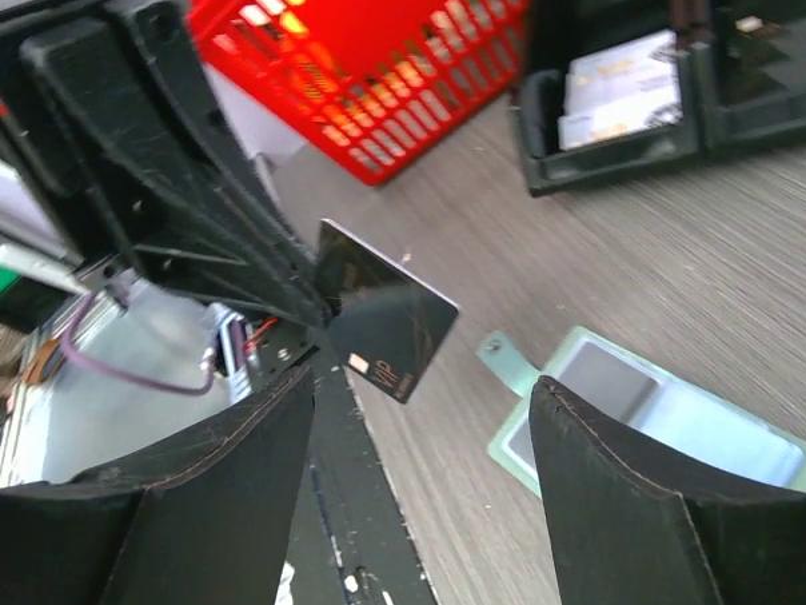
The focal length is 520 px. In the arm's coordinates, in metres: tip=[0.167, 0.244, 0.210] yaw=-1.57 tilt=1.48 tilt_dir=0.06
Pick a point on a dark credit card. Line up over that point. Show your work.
Dark credit card: at (390, 327)
Going straight down, the gripper lands at: (609, 518)
Offset right in the picture ≈ -0.020 m
Offset up in the picture ≈ 0.031 m
Picture right, in the arm's axes = (cos(yaw), sin(yaw)) = (cos(-1.57), sin(-1.57)) = (0.001, -1.000)
Picture up, in the arm's axes = (-sin(yaw), cos(yaw)) = (1.000, 0.001)
Move = offset right * picture right + offset up * picture up = -0.020 * (0.001, -1.000) + 0.031 * (1.000, 0.001) = (0.031, 0.020) m
New position = tip + move = (0.167, 0.244) + (0.031, 0.020) = (0.198, 0.264) m
Distance to move = sqrt(0.031^2 + 0.020^2) = 0.037 m
Lined up before moving (within 0.02 m)? 0.037 >= 0.02, so no
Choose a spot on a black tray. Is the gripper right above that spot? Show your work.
Black tray: at (567, 30)
Going straight down, the gripper lands at: (609, 518)
Offset right in the picture ≈ 0.048 m (as if seen from straight overhead; perspective puts the point's pixel left of the landing spot)
Offset up in the picture ≈ 0.390 m
Picture right, in the arm's axes = (cos(yaw), sin(yaw)) = (cos(-1.57), sin(-1.57)) = (0.001, -1.000)
Picture up, in the arm's axes = (-sin(yaw), cos(yaw)) = (1.000, 0.001)
Move = offset right * picture right + offset up * picture up = 0.048 * (0.001, -1.000) + 0.390 * (1.000, 0.001) = (0.390, -0.048) m
New position = tip + move = (0.167, 0.244) + (0.390, -0.048) = (0.557, 0.196) m
Distance to move = sqrt(0.390^2 + (-0.048)^2) = 0.393 m
Lined up (within 0.02 m)? 0.393 >= 0.02, so no
